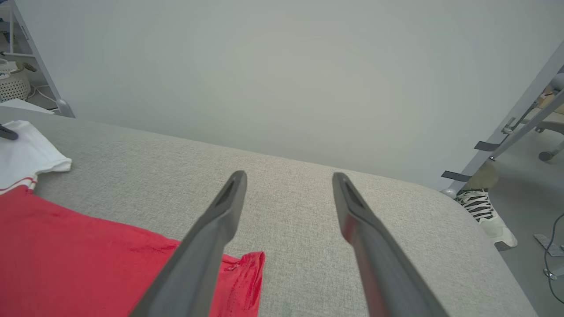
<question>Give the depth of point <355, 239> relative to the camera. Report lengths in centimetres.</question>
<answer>Roughly 7.8 cm</answer>
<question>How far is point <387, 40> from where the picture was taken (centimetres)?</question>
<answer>Roughly 38.4 cm</answer>
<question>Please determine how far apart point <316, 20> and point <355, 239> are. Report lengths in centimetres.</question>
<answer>Roughly 42.0 cm</answer>
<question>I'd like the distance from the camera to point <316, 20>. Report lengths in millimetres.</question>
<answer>Roughly 390 mm</answer>
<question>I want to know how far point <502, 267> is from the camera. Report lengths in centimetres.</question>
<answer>Roughly 25.7 cm</answer>
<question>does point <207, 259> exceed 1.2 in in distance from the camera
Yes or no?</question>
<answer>Yes</answer>
